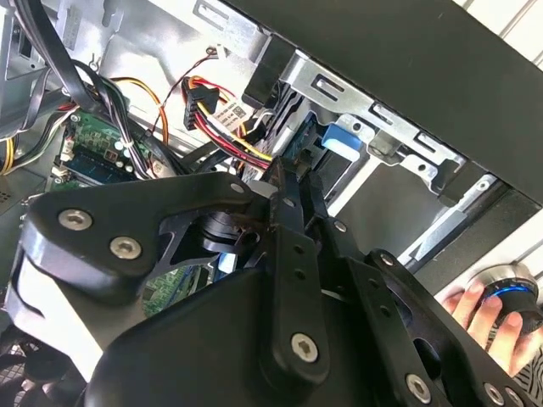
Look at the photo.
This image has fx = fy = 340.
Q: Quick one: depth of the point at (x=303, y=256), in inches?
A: Measured from the camera, the point at (x=303, y=256) is 3.5 inches away.
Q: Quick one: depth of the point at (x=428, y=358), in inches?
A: Measured from the camera, the point at (x=428, y=358) is 3.8 inches away.
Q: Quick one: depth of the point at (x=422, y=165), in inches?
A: Measured from the camera, the point at (x=422, y=165) is 5.8 inches away.
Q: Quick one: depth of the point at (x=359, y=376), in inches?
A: Measured from the camera, the point at (x=359, y=376) is 2.8 inches away.
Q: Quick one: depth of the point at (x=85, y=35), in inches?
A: Measured from the camera, the point at (x=85, y=35) is 8.5 inches away.
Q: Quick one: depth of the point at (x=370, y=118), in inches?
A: Measured from the camera, the point at (x=370, y=118) is 5.0 inches away.
